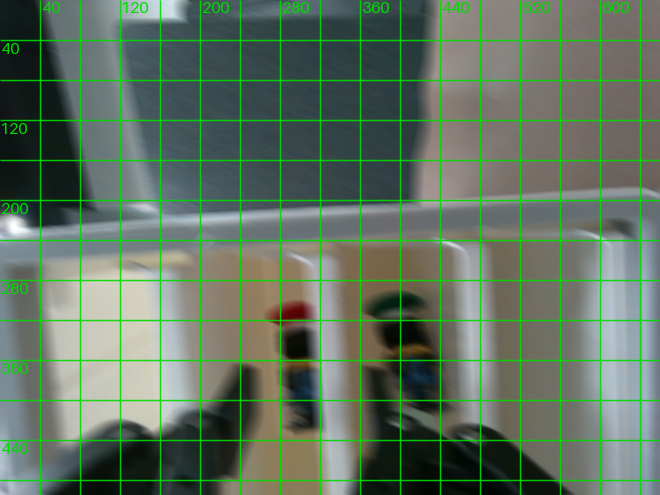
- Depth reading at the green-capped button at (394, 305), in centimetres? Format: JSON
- {"estimate_cm": 27.1}
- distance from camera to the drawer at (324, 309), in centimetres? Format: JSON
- {"estimate_cm": 17.1}
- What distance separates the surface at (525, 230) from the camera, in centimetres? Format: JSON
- {"estimate_cm": 18.7}
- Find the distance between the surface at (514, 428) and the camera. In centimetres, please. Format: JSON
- {"estimate_cm": 28.9}
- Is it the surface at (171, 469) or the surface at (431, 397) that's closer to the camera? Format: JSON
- {"estimate": "surface at (171, 469)"}
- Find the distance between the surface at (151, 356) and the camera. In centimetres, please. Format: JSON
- {"estimate_cm": 28.1}
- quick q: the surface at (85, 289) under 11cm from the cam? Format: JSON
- {"estimate": false}
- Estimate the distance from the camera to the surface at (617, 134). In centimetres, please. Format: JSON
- {"estimate_cm": 20.8}
